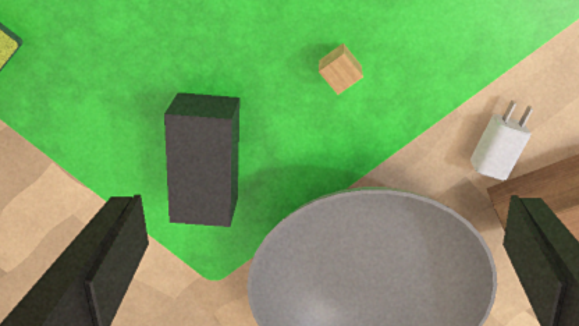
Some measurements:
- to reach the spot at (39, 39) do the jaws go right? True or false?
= False.
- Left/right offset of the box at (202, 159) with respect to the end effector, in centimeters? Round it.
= 8 to the left
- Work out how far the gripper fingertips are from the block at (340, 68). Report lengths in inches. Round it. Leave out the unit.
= 8
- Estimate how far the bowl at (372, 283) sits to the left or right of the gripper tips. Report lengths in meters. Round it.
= 0.04 to the right
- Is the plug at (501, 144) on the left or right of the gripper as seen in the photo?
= right
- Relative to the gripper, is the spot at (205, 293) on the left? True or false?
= True.
